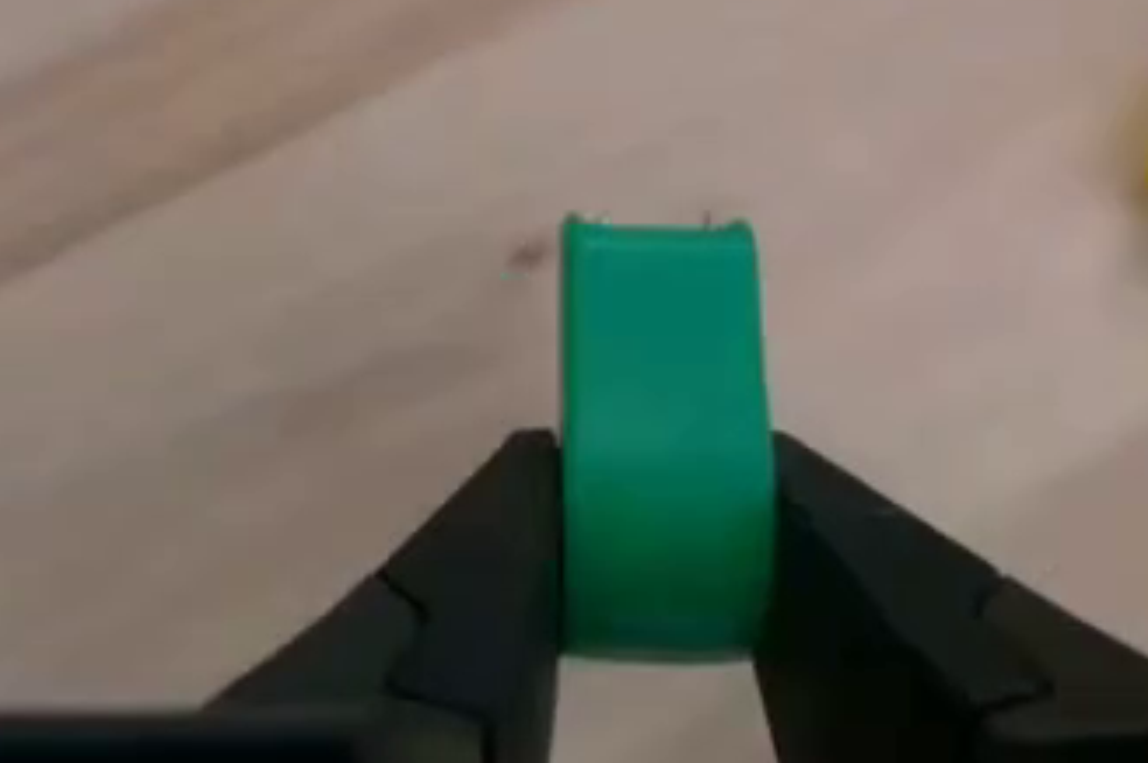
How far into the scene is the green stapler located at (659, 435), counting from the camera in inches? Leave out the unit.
3.6

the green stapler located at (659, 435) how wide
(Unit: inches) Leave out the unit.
0.7

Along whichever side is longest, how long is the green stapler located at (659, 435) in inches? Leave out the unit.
1.4

